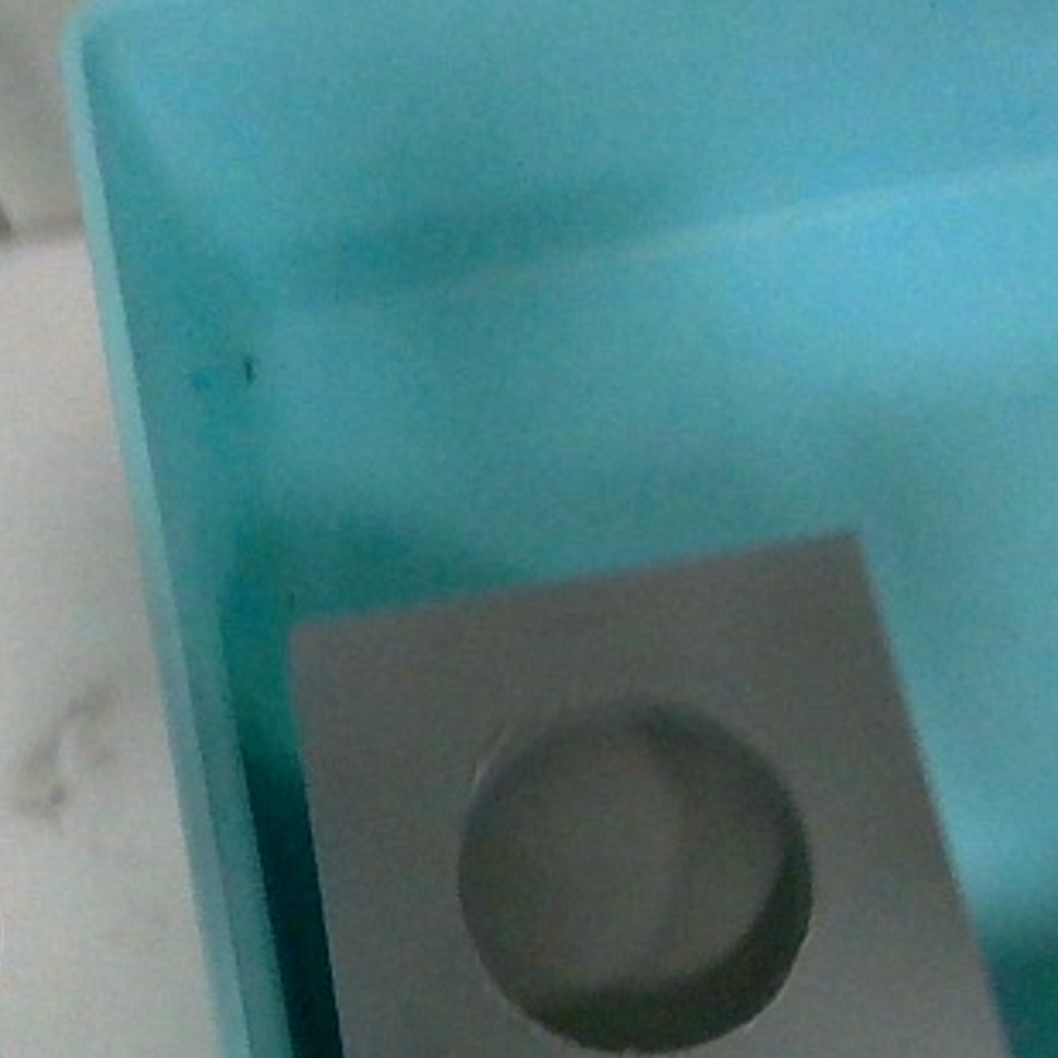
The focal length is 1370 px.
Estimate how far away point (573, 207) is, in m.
0.299
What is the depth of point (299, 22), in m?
0.234
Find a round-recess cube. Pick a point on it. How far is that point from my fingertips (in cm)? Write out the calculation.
Where the fingertips would meet: pixel (516, 890), depth ≈ 10.2 cm
Round-recess cube: pixel (655, 895), depth ≈ 20.3 cm
Forward = object depth - fingertip depth = 20.3 - 10.2 = 10.1 cm
Right of the fingertips ≈ 3.0 cm
Down from the fingertips ≈ 2.2 cm
Total distance = √(forward² + right² + down²) = √(10.1² + 3.0² + 2.2²) = 10.8 cm
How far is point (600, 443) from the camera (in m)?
0.304
